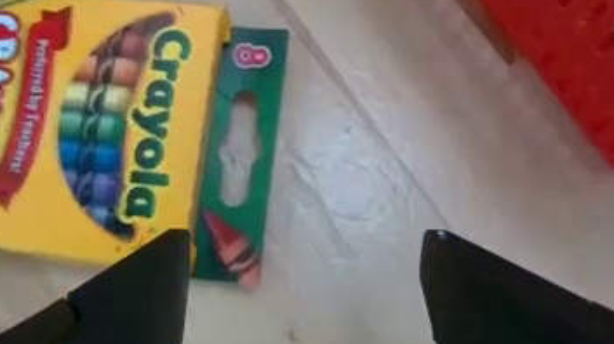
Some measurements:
[INFO] depth to the red bin near x=600, y=32: 0.12 m
[INFO] depth at the point at x=169, y=343: 0.09 m
[INFO] distance from the point at x=75, y=191 to the red bin near x=600, y=32: 0.12 m
[INFO] depth at the point at x=129, y=190: 0.14 m
[INFO] the point at x=53, y=211 camera range: 0.13 m
